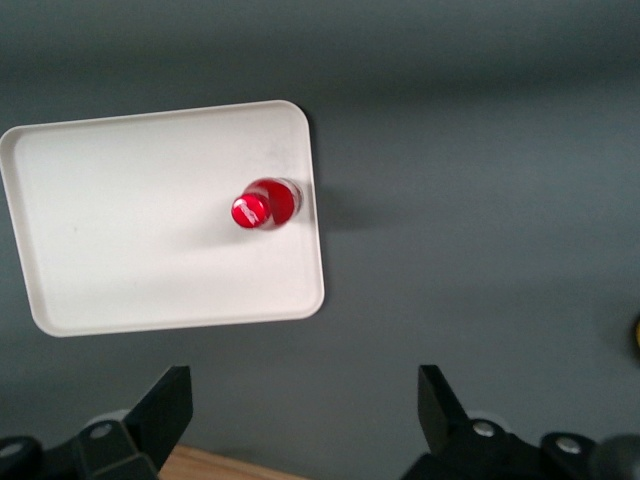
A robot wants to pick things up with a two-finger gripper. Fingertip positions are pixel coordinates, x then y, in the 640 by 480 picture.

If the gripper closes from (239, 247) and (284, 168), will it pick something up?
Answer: Yes

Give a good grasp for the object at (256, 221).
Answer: [[256, 240], [272, 178]]

